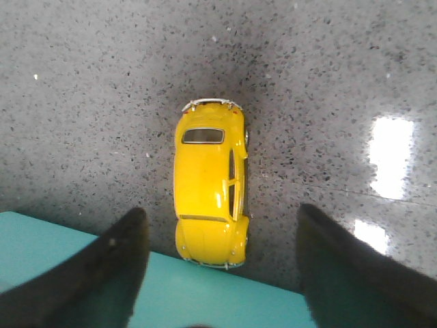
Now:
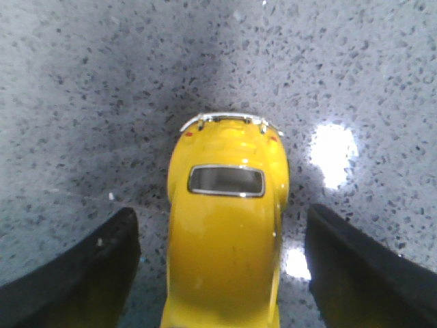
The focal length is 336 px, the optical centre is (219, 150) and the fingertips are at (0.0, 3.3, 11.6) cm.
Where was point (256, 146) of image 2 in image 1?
[222, 116]
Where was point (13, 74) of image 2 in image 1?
[89, 85]
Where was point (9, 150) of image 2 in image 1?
[89, 130]
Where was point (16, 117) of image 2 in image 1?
[92, 110]
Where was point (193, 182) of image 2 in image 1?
[185, 138]
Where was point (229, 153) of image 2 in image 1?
[206, 121]
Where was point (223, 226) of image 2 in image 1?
[199, 160]
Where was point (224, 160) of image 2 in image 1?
[202, 125]
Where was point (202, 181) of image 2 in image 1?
[189, 137]
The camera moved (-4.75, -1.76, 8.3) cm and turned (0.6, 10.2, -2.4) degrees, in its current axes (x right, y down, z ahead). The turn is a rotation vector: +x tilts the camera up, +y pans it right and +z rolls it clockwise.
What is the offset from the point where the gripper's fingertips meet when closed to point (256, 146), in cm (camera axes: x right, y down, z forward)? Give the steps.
Match in image 1: (222, 116)
Lens distortion: small
Without the rotation = (222, 116) rotated by (-0.6, -10.2, 2.4) degrees = (163, 118)
Disparity in x = 163 − 256 = -93 px
Pixels from centre = 163 − 219 = -56 px
Depth = (focal length × move right − pixels from centre × move ahead) / disparity = (336 × (-4.75) − (-56) × 8.3) / (-93) = (-1596 − (-464.8)) / (-93) = -1131.2 / (-93) = 12.2 cm
Right of the camera = (x − centre x) × depth / focal length = (256 − 219) × 12.2 / 336 = 1.3 cm
Down from the camera = (y − centre y) × depth / focal length = (146 − 150) × 12.2 / 336 = -0.1 cm
From the fingertips = (right, down, depth) − fingertips = (1.3, -0.1, 12.2) − (0.0, 3.3, 11.6) = (1.3, -3.4, 0.6) cm
Is that point where the fingertips would close? no
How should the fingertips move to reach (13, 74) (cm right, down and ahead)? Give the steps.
Match in image 1: (89, 85)
Lens distortion: small
Without the rotation = (89, 85) rotated by (-0.6, -10.2, 2.4) degrees = (18, 76)
Disparity in x = 18 − 13 = 5 px, too small to triangulate
Estimated depth ≈ 15.1 cm
Right of the camera ≈ -9.1 cm
Down from the camera ≈ -3.3 cm
From the fingertips = (right, down, depth) − fingertips = (-9.1, -3.3, 15.1) − (0.0, 3.3, 11.6) = (-9.1, -6.6, 3.5) cm
Is that point where the fingertips would close? no
